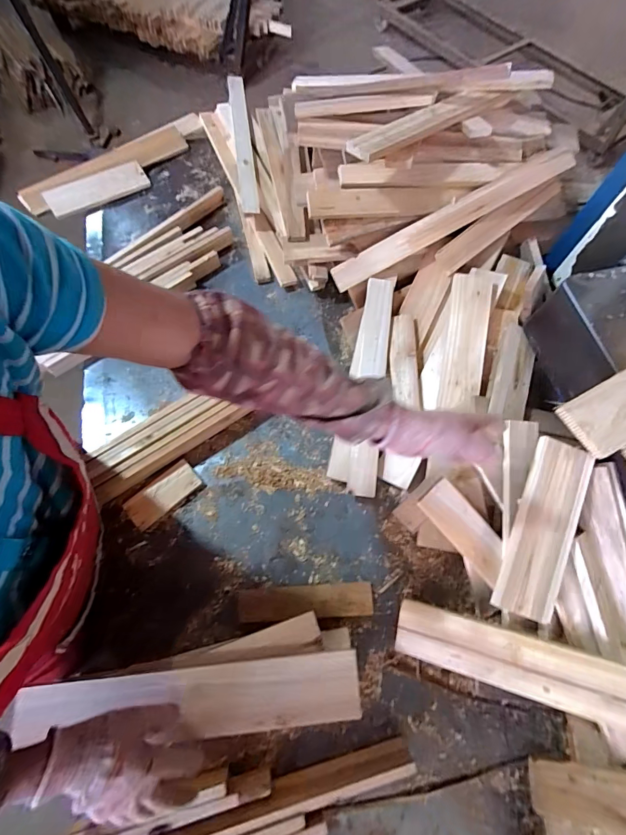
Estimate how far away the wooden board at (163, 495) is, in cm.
69.3
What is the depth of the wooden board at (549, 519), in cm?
54.7
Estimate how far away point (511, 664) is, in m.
0.543
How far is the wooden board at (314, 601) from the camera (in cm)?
63.0
